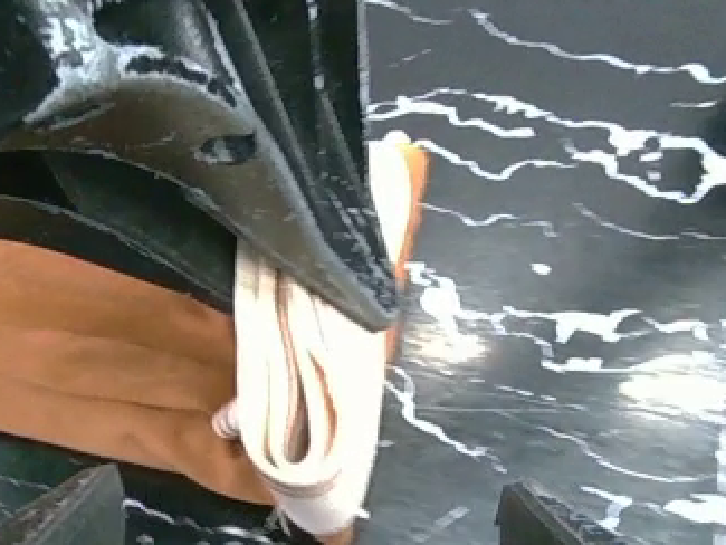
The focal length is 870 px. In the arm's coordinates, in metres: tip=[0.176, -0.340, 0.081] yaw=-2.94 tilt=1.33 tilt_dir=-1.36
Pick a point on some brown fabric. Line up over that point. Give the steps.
Brown fabric: pixel (27, 340)
Going straight down, the gripper lands at: (318, 526)
Error right in the picture ≈ -0.075 m
Error up in the picture ≈ 0.060 m
Picture right, in the arm's axes = (cos(yaw), sin(yaw)) = (cos(-2.94), sin(-2.94)) = (-0.980, -0.200)
Picture up, in the arm's axes = (-sin(yaw), cos(yaw)) = (0.200, -0.980)
Move = error right × picture right + error up × picture up = -0.075 × (-0.980, -0.200) + 0.060 × (0.200, -0.980) = (0.085, -0.044) m
New position = tip + move = (0.176, -0.340) + (0.085, -0.044) = (0.261, -0.384) m
Distance to move = √(0.085² + (-0.044)²) = 0.096 m
Lined up to begin with (within 0.02 m)? 0.096 ≥ 0.02, so no
